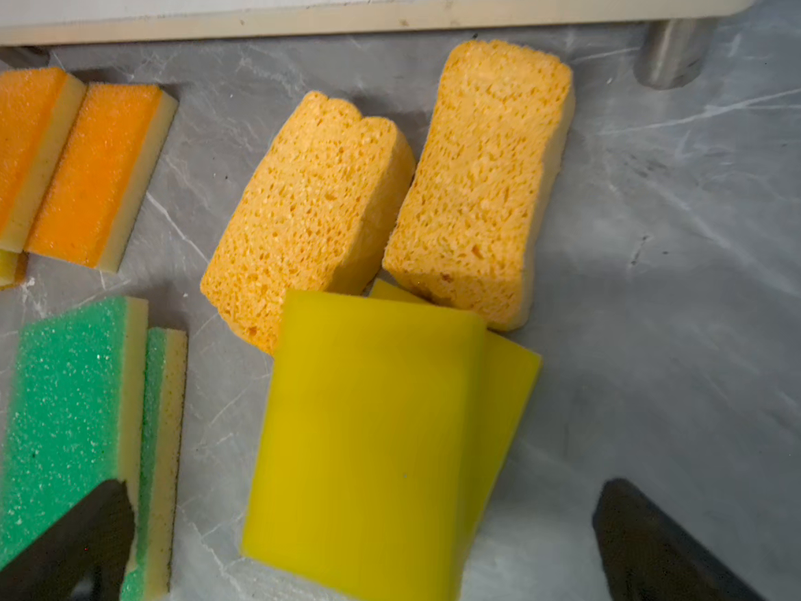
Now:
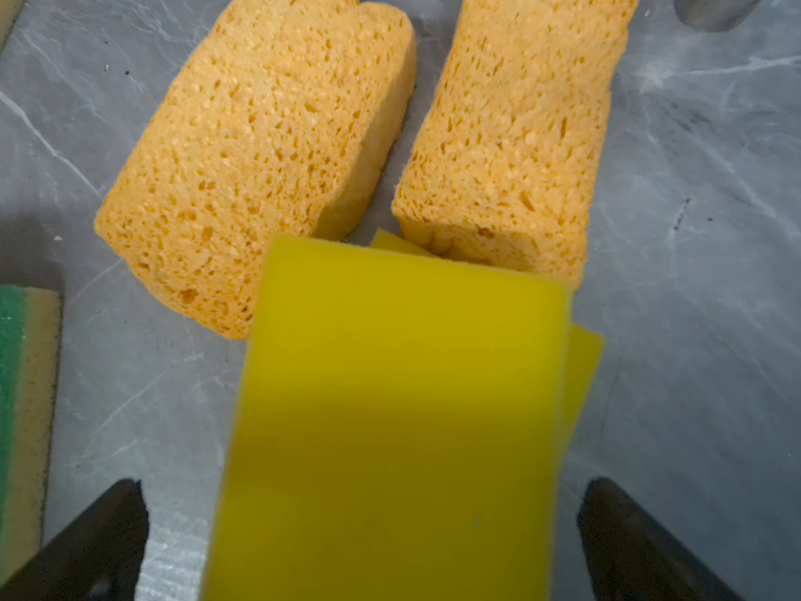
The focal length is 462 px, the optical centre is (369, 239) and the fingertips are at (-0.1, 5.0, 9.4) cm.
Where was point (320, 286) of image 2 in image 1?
[315, 321]
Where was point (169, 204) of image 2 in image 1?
[242, 270]
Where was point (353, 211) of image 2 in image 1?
[366, 266]
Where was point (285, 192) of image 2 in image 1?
[312, 258]
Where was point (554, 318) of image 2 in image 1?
[467, 338]
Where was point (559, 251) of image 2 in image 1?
[500, 289]
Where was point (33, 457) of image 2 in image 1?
[170, 441]
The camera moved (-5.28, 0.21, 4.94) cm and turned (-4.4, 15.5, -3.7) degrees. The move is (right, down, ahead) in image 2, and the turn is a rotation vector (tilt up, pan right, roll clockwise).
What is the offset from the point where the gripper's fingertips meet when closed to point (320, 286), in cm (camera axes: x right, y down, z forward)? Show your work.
Match in image 1: (315, 321)
Lens distortion: small
Without the rotation = (315, 321) rotated by (4.4, -15.5, 3.7) degrees = (178, 281)
Disparity in x = 178 - 320 = -142 px
Pixels from centre = 178 - 369 = -191 px
Depth = (focal length * move right - pixels from centre * move ahead) / disparity = (462 * (-5.28) - (-191) * 4.94) / (-142) = (-2439.36 - (-943.54)) / (-142) = -1495.82 / (-142) = 10.5 cm
Right of the camera = (x - centre x) * depth / focal length = (320 - 369) * 10.5 / 462 = -1.1 cm
Down from the camera = (y - centre y) * depth / focal length = (286 - 239) * 10.5 / 462 = 1.1 cm
From the fingertips = (right, down, depth) - fingertips = (-1.1, 1.1, 10.5) - (-0.1, 5.0, 9.4) = (-1.0, -3.9, 1.1) cm
Would the fingertips close on that exact spot? no
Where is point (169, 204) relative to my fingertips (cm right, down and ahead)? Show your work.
Match in image 1: (242, 270)
Lens distortion: small
Without the rotation = (242, 270) rotated by (4.4, -15.5, 3.7) degrees = (92, 222)
Disparity in x = 92 - 169 = -77 px
Pixels from centre = 92 - 369 = -277 px
Depth = (focal length * move right - pixels from centre * move ahead) / disparity = (462 * (-5.28) - (-277) * 4.94) / (-77) = (-2439.36 - (-1368.38)) / (-77) = -1070.98 / (-77) = 13.9 cm
Right of the camera = (x - centre x) * depth / focal length = (169 - 369) * 13.9 / 462 = -6.0 cm
Down from the camera = (y - centre y) * depth / focal length = (204 - 239) * 13.9 / 462 = -1.1 cm
From the fingertips = (right, down, depth) - fingertips = (-6.0, -1.1, 13.9) - (-0.1, 5.0, 9.4) = (-5.9, -6.1, 4.5) cm
Would the fingertips close on that exact spot? no
